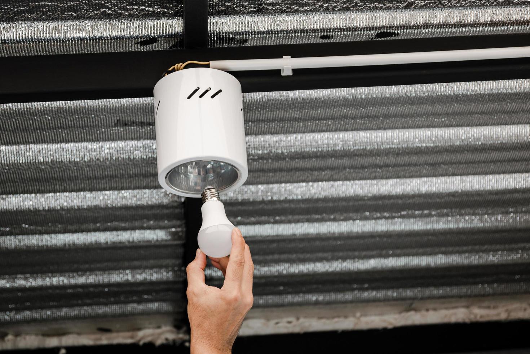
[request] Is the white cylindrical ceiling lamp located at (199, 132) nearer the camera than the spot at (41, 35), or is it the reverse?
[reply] the white cylindrical ceiling lamp located at (199, 132)
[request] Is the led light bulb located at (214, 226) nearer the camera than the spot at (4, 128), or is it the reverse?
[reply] the led light bulb located at (214, 226)
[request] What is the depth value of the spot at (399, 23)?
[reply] around 1.39 m
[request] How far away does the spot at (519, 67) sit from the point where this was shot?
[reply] around 1.30 m
